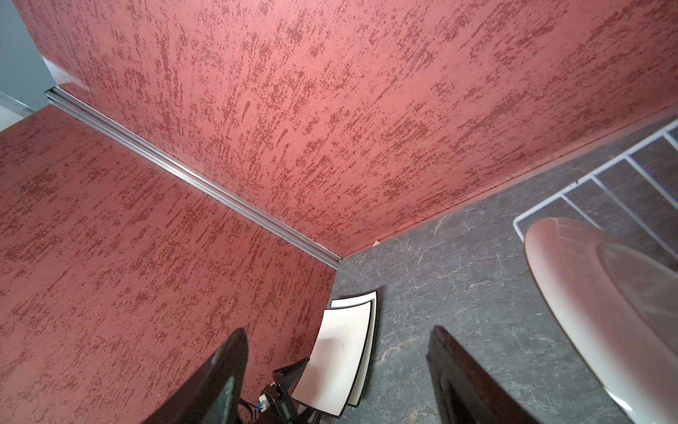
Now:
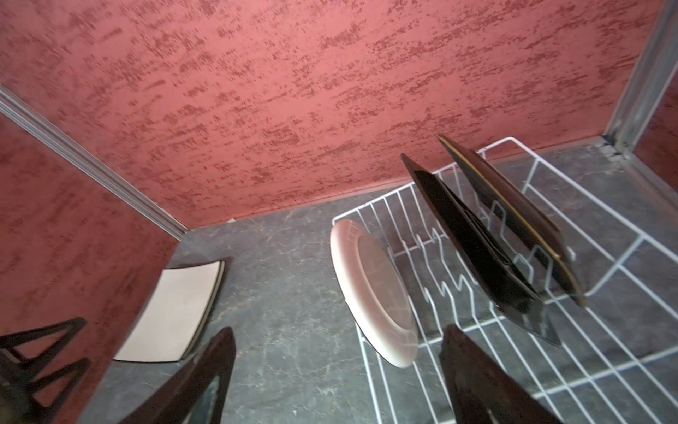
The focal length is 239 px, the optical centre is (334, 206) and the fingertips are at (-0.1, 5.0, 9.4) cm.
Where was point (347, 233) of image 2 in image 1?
[557, 238]
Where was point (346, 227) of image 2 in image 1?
[552, 228]
